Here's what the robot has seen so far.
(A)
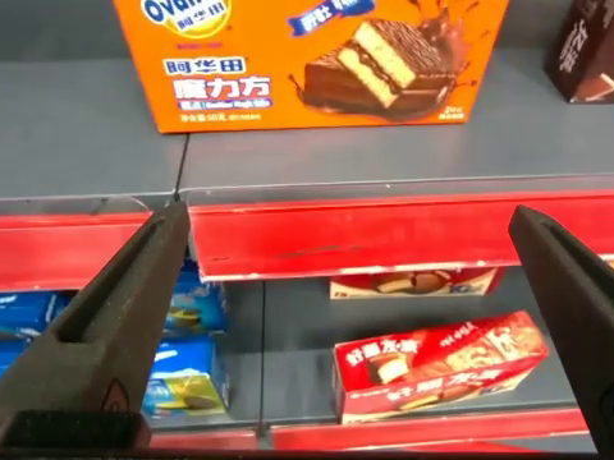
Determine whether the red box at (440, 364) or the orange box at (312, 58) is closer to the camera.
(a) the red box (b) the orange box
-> (b)
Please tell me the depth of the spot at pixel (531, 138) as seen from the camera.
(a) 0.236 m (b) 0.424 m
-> (a)
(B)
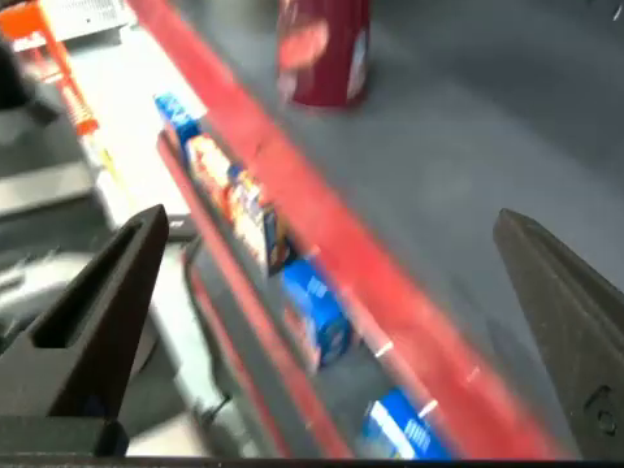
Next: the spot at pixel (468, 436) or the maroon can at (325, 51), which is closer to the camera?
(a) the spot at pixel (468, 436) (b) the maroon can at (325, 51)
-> (a)
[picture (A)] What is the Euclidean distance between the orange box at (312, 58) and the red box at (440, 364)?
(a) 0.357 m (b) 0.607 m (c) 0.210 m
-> (a)
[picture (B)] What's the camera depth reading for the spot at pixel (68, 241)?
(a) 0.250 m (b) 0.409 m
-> (b)
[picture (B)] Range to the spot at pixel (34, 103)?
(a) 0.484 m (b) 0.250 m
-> (a)
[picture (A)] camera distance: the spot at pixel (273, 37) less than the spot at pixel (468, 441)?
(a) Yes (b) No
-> (a)
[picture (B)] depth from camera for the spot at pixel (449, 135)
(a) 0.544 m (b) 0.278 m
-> (b)
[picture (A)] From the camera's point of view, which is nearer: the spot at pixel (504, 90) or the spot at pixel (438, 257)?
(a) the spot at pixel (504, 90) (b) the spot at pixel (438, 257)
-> (b)
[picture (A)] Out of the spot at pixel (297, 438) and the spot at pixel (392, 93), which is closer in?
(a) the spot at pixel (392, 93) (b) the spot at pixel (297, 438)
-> (a)
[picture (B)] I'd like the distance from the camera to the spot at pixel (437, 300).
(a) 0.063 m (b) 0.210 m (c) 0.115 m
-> (b)
